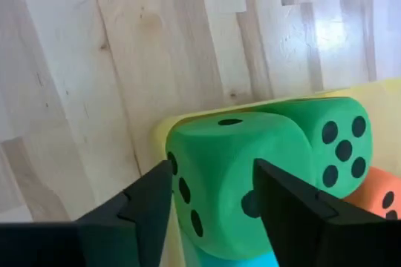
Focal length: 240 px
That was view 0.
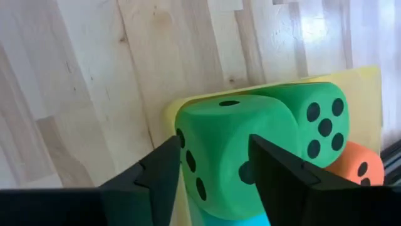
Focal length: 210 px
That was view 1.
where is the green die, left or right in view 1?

Right.

